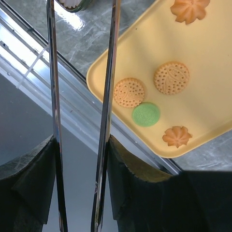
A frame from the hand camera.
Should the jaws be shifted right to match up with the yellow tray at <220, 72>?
Yes
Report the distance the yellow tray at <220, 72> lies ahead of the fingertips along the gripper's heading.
Roughly 134 millimeters
